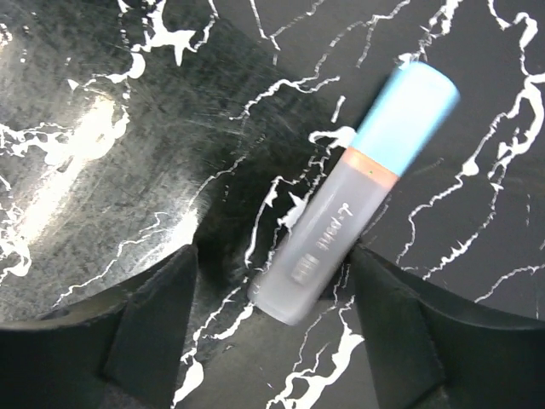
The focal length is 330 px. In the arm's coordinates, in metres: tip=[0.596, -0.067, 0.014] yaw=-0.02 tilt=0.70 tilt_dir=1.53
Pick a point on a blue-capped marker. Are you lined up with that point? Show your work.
Blue-capped marker: at (419, 97)
Going straight down, the gripper lands at: (271, 250)
Gap right in the image ≈ 0.057 m
Gap up in the image ≈ 0.063 m
Image right, in the arm's axes = (cos(yaw), sin(yaw)) = (cos(-0.02), sin(-0.02)) = (1.000, -0.020)
Image up, in the arm's axes = (-sin(yaw), cos(yaw)) = (0.020, 1.000)
Move = gap right · image right + gap up · image up = 0.057 · (1.000, -0.020) + 0.063 · (0.020, 1.000) = (0.058, 0.062) m
New position = tip + move = (0.596, -0.067) + (0.058, 0.062) = (0.654, -0.005) m
Distance to move = √(0.058² + 0.062²) = 0.085 m
Lined up (within 0.02 m)? 0.085 ≥ 0.02, so no
